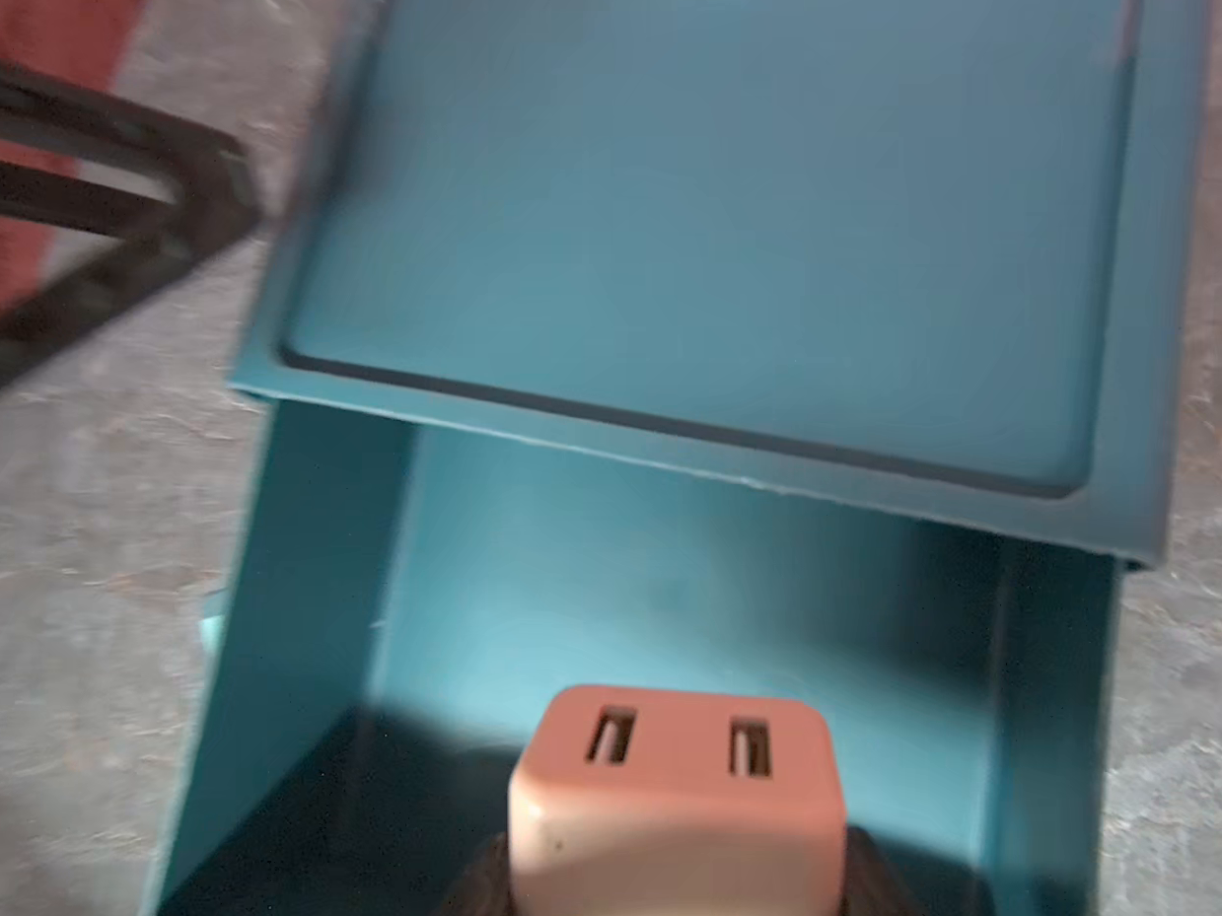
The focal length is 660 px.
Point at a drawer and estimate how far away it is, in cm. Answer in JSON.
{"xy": [747, 197], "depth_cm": 13.3}
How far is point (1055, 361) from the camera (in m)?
0.114
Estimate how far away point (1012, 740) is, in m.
0.156
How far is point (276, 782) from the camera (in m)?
0.175
